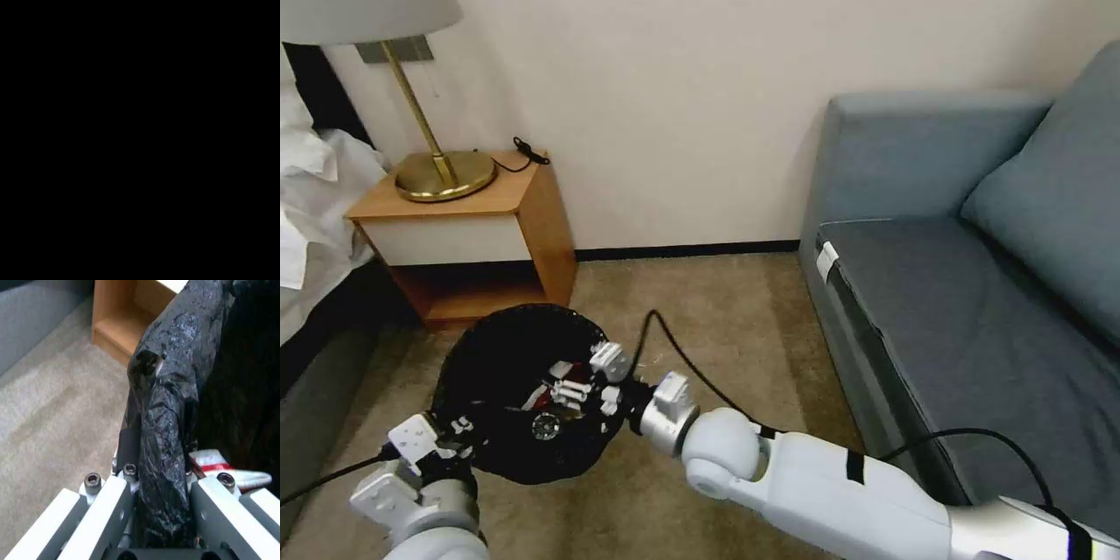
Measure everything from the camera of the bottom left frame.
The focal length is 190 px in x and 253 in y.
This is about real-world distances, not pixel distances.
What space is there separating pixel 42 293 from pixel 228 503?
0.74 meters

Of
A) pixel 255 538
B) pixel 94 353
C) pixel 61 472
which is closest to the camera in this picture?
pixel 255 538

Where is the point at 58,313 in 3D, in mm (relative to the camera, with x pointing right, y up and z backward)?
(-329, 321, -749)

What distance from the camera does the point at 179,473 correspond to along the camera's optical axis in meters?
0.09

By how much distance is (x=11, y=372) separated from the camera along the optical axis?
1.940 ft

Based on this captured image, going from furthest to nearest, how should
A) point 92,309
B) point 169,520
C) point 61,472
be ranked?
point 92,309 > point 61,472 > point 169,520

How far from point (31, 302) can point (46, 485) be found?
0.44 m

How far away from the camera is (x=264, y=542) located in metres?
0.06

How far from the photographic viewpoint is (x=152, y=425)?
95 millimetres

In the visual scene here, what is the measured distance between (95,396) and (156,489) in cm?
58.3

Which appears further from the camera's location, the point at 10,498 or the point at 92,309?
the point at 92,309

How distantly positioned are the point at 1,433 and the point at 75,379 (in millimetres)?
259

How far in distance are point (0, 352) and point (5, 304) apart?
0.350 feet

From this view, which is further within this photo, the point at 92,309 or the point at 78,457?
the point at 92,309

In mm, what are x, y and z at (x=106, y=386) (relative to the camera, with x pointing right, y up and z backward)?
(-120, 90, -683)

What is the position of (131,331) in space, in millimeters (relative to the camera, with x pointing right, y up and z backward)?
(-37, 275, -786)

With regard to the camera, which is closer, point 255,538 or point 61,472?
point 255,538

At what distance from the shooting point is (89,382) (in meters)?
0.67

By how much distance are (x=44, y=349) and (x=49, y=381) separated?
0.442 feet

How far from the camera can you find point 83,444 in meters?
0.54

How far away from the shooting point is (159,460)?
0.300 ft

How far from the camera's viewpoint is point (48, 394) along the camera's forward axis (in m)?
0.59

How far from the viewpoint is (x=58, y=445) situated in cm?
51.4
